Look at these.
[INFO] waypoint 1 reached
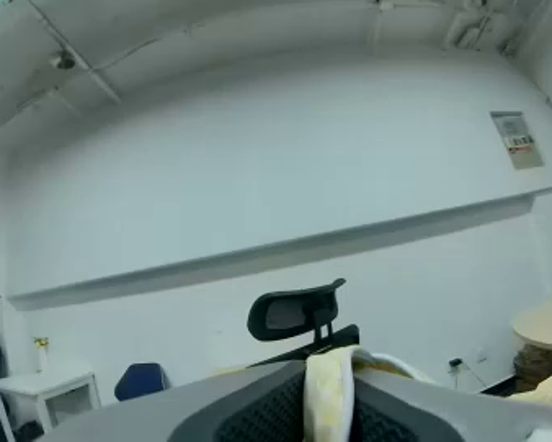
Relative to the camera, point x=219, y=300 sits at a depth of 1.65 meters.
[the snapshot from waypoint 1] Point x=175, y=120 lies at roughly 1.89 meters from the camera.
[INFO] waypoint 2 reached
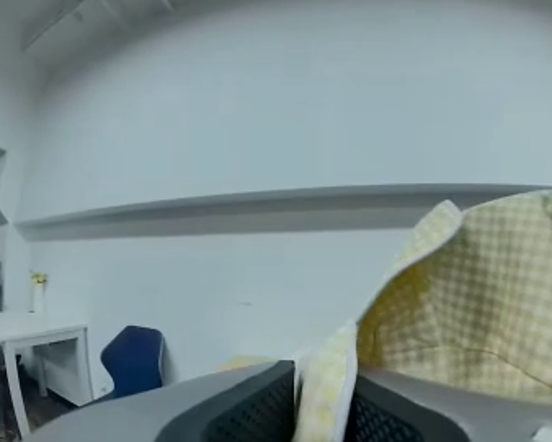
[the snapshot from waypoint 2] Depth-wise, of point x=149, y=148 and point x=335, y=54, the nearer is point x=335, y=54.
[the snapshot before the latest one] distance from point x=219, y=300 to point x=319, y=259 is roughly 0.74 meters
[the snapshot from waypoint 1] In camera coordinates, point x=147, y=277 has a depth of 1.76 meters.
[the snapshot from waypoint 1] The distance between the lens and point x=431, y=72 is 1.71 meters.
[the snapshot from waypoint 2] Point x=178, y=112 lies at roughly 1.31 meters from the camera.
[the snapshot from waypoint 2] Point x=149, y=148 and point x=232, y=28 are 0.88 meters apart.
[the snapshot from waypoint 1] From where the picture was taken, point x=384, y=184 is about 1.55 meters away.
